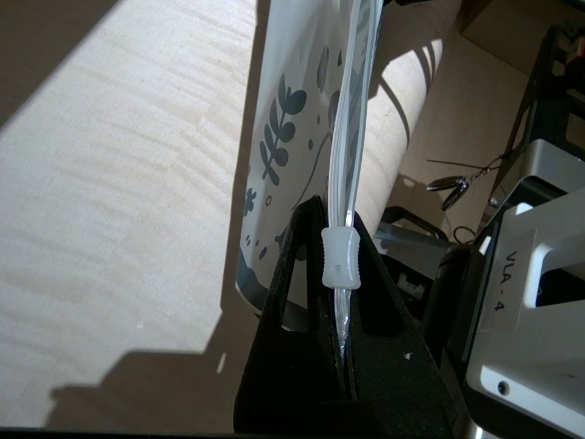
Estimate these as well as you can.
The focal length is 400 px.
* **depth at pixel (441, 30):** 31.7 cm
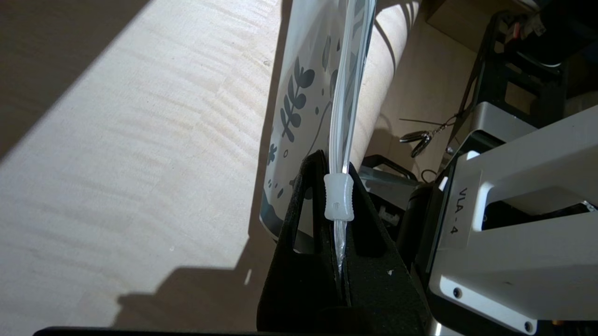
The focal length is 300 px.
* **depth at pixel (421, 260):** 37.9 cm
